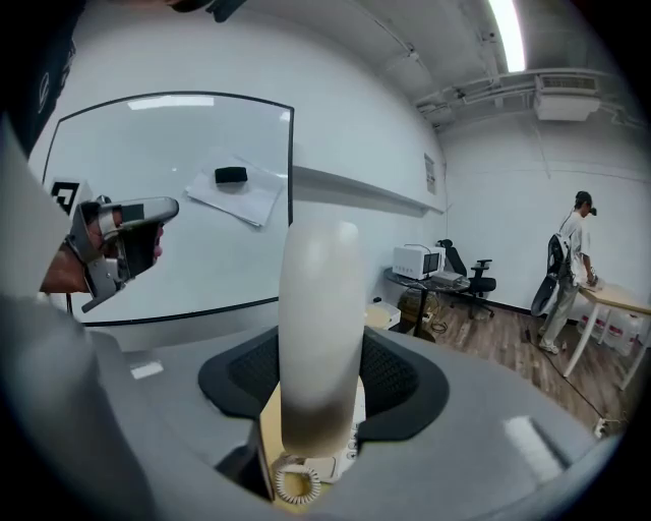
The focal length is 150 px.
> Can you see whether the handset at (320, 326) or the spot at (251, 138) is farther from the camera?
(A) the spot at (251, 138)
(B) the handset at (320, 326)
A
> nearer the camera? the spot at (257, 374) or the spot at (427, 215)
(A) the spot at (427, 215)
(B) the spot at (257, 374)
B
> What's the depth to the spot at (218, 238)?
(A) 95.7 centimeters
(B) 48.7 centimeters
B
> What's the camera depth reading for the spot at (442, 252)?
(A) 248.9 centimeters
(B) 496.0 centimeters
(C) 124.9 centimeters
C
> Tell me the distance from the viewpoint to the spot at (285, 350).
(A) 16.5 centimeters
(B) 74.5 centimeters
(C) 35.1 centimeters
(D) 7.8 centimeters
D
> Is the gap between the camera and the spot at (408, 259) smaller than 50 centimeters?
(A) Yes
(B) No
B
